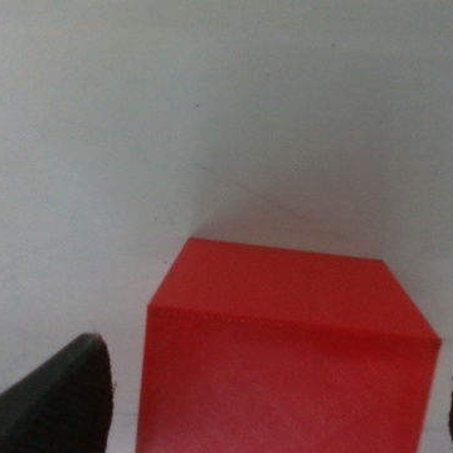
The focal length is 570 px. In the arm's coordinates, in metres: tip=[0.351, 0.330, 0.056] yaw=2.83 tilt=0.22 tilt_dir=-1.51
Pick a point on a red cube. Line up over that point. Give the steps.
Red cube: at (292, 340)
Spot straight below the gripper: (281, 377)
Gap right in the picture ~ 0.002 m
Gap up in the picture ~ 0.013 m
Picture right, in the arm's axes = (cos(yaw), sin(yaw)) = (cos(2.83), sin(2.83)) = (-0.952, 0.307)
Picture up, in the arm's axes = (-sin(yaw), cos(yaw)) = (-0.307, -0.952)
Move = gap right * picture right + gap up * picture up = 0.002 * (-0.952, 0.307) + 0.013 * (-0.307, -0.952) = (-0.006, -0.012) m
Target = tip + move = (0.351, 0.330) + (-0.006, -0.012) = (0.345, 0.318) m
Length of the move = sqrt((-0.006)**2 + (-0.012)**2) = 0.013 m
Lined up to begin with (within 0.02 m)? 0.013 < 0.02, so yes
